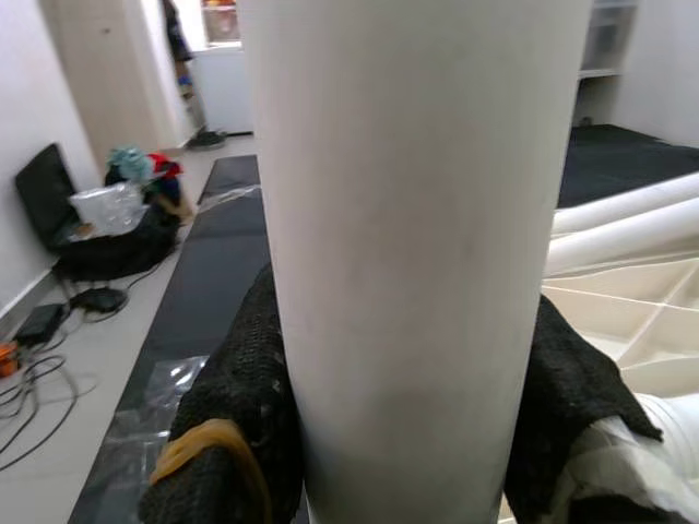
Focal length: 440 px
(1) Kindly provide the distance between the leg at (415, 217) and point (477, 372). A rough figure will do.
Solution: 0.02 meters
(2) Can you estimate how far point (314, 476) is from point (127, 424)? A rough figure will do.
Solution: 0.28 meters
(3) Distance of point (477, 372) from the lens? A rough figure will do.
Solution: 0.05 meters
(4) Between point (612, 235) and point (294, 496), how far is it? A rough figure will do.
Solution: 0.41 meters
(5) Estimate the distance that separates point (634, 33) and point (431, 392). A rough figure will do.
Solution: 1.12 meters
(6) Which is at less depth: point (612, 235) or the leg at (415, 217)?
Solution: The leg at (415, 217)
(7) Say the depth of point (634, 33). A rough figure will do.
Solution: 0.91 meters
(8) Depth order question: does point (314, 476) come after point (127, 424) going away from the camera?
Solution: No
